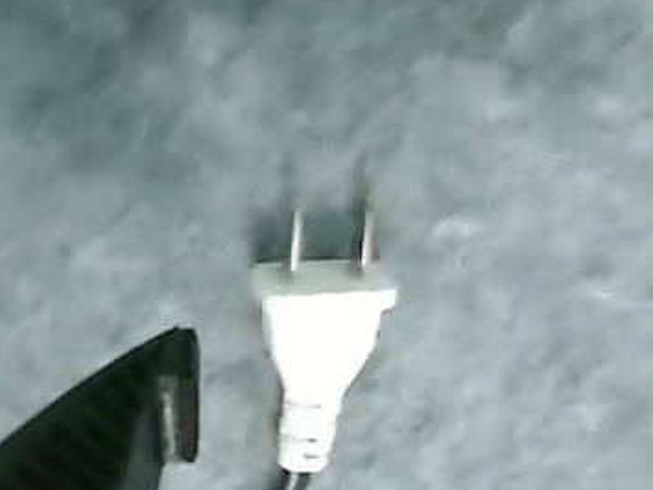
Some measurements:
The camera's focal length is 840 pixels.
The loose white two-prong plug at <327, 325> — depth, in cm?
15.2 cm

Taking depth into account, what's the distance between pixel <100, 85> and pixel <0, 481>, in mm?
73 mm

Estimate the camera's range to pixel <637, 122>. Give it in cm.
17.1 cm

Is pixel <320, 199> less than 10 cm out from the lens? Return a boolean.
False

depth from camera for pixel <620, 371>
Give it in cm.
18.7 cm

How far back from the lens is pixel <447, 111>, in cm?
15.9 cm

